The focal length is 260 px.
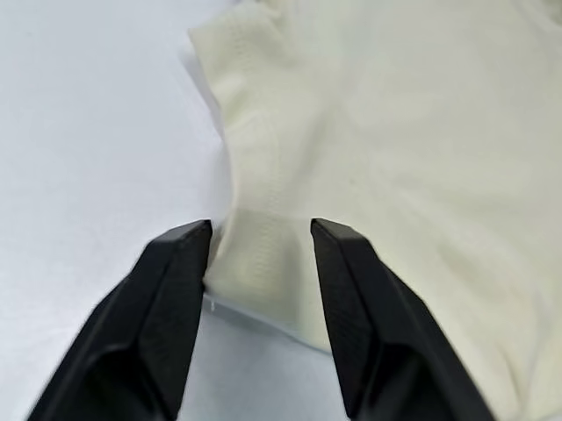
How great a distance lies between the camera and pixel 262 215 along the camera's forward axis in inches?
4.06

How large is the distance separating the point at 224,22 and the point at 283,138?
0.065 m

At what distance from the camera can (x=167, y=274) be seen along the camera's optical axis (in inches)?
2.47

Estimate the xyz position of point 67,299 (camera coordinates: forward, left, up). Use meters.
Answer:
(0.095, 0.077, -0.027)

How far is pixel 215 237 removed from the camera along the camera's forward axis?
0.368 ft

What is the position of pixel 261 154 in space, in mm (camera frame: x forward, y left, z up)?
(110, 9, 29)

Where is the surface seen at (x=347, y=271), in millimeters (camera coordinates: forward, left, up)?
(64, -16, -11)

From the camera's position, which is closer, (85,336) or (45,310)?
(85,336)

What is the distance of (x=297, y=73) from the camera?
0.131 metres

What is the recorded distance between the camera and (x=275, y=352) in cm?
11.2

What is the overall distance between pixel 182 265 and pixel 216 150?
0.236 ft

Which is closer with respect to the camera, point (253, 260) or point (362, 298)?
point (362, 298)

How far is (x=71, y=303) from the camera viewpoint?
9.5cm

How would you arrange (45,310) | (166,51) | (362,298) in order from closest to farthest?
(362,298), (45,310), (166,51)

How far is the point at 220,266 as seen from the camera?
9.2 cm

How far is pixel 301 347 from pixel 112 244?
0.287 feet

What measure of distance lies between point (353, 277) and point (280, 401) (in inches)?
3.08

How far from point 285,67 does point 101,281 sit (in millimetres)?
124

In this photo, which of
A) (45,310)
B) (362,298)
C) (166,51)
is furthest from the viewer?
(166,51)

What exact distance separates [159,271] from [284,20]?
0.472 ft

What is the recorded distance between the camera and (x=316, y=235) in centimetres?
8.2

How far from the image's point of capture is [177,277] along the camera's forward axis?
0.068 metres
